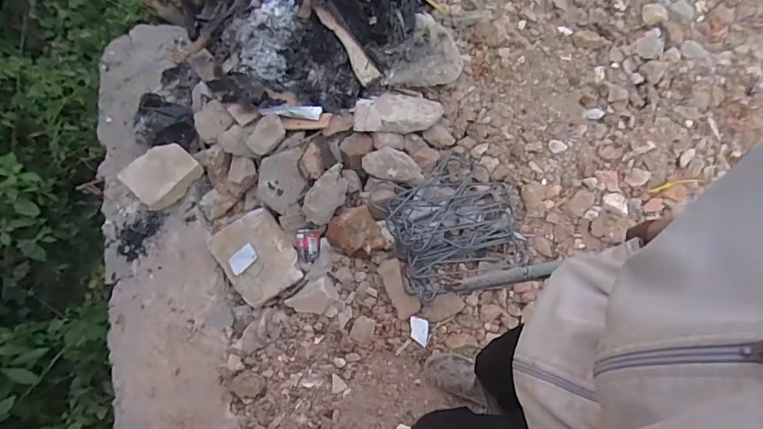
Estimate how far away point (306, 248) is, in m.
1.427
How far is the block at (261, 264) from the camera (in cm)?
137.4
